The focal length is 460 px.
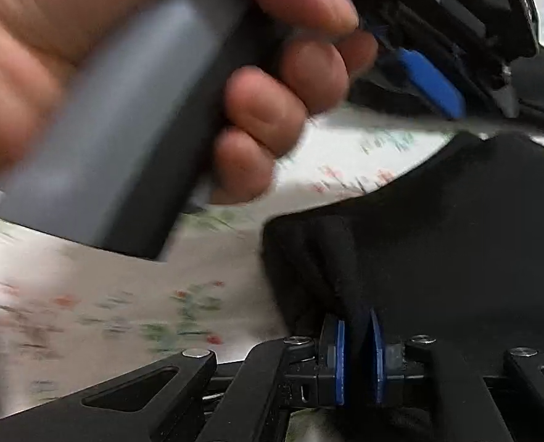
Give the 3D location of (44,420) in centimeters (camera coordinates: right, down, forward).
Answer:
(-3.9, 3.2, 6.5)

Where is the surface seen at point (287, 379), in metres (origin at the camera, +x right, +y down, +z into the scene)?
(0.002, 0.032, 0.090)

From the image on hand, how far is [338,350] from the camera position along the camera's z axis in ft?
0.329

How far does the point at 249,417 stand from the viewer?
68 millimetres

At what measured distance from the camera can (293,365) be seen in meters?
0.095

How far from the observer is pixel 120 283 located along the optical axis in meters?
0.216

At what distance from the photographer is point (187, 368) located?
0.282 feet

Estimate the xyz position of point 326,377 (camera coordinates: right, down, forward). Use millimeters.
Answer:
(11, 33, 91)

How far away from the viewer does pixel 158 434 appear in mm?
65

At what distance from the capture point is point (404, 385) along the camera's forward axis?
0.089 metres

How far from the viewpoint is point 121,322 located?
195mm

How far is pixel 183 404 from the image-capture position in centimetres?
7.5

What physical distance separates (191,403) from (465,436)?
1.86 inches

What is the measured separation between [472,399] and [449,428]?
1.1 centimetres
